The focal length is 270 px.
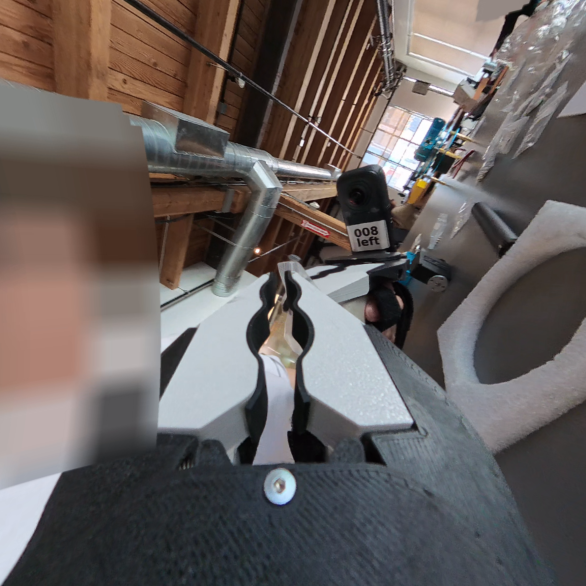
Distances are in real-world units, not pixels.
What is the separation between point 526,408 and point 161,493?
0.140 m

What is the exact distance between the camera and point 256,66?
3391 millimetres

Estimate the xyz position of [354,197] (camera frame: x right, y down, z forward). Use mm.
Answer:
(58, -92, 267)

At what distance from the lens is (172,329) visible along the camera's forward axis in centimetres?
304.3

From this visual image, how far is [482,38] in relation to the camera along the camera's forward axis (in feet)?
16.951

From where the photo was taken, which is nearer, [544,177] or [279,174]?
[544,177]

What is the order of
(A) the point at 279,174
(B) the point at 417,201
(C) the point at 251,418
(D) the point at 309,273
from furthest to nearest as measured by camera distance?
(A) the point at 279,174
(B) the point at 417,201
(D) the point at 309,273
(C) the point at 251,418

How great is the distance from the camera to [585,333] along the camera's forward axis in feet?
0.357

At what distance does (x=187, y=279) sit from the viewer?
12.858 ft

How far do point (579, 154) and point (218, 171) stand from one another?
289.3cm

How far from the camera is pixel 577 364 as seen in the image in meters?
0.105

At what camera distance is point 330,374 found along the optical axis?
0.254 feet

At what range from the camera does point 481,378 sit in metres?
0.169

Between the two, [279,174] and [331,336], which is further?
[279,174]

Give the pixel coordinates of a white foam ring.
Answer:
[521,358]

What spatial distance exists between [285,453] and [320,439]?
284 mm

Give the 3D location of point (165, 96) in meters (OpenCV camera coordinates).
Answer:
(-1.209, -1.835, 2.542)

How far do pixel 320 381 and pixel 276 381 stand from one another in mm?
350
